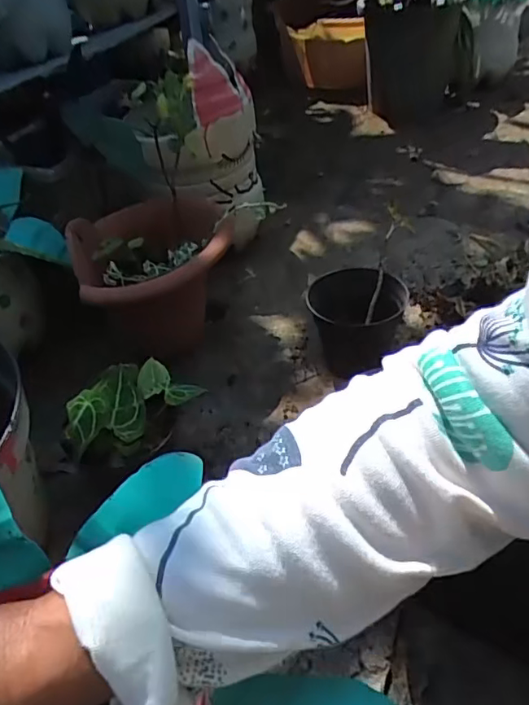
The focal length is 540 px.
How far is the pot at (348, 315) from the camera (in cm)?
82.5
